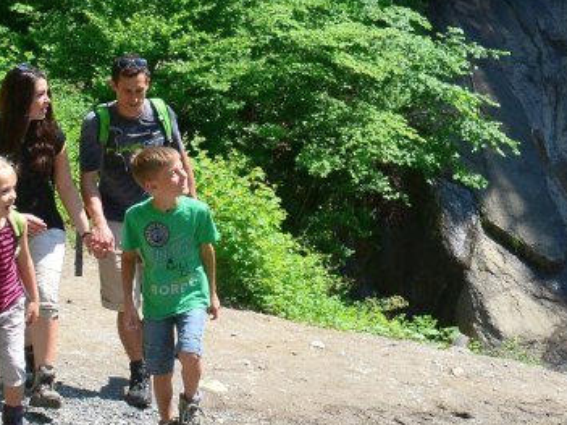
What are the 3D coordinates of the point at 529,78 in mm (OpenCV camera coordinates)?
(4452, -2430, 19779)

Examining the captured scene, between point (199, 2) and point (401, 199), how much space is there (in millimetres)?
3887

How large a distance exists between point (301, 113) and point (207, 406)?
7.65 meters

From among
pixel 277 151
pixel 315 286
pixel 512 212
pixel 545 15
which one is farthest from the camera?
pixel 545 15

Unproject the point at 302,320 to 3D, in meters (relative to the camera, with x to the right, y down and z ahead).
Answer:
(0.18, 0.97, 10.11)

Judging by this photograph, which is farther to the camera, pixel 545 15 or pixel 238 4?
pixel 545 15

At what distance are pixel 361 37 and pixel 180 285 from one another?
8.77 m

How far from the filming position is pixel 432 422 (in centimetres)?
711

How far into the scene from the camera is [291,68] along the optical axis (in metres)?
13.6

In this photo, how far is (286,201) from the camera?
1420 cm

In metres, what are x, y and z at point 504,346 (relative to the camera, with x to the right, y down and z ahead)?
(2.84, 1.72, 14.15)

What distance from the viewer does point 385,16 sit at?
15.2m

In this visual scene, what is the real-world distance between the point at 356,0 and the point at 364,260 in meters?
3.65

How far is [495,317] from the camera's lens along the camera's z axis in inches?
606

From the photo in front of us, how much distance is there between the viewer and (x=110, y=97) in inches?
558

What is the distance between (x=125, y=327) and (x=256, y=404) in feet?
4.03

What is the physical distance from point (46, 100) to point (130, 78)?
492 millimetres

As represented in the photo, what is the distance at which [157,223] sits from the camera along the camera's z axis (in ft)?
17.9

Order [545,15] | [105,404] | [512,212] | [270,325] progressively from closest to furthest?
[105,404], [270,325], [512,212], [545,15]

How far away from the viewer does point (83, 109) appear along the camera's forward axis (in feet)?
44.4

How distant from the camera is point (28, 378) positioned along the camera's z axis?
6199 millimetres

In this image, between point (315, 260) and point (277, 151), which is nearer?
point (315, 260)

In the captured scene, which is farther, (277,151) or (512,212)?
(512,212)
